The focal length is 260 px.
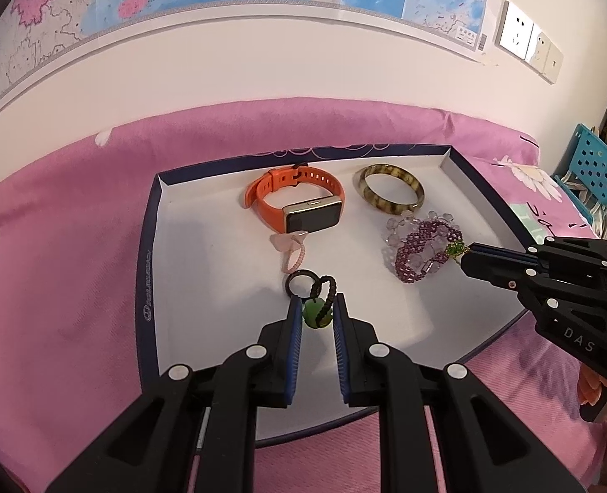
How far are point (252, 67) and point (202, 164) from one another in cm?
12.3

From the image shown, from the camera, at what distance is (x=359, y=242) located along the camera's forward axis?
0.597ft

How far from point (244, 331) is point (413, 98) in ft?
1.087

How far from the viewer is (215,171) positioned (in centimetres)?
18.9

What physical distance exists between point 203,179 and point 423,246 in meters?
0.175

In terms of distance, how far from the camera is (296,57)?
0.211 m

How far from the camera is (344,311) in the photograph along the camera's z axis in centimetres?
10.5

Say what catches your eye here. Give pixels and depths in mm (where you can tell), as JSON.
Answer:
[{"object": "shallow white tray", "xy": [180, 227], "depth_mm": 175}, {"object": "orange watch", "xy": [297, 202]}, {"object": "green bead pendant", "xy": [312, 314], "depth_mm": 126}]

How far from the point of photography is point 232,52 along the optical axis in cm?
19.0

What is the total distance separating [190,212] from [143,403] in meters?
0.155

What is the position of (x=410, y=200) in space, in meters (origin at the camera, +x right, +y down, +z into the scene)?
(0.097, -0.042, 0.215)

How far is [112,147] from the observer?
0.653ft

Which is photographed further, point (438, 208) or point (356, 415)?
point (438, 208)

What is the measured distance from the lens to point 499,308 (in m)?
0.154

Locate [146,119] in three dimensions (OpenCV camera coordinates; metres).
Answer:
(-0.168, -0.132, 0.208)

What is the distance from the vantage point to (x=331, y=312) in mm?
123

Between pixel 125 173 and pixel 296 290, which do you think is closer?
pixel 296 290
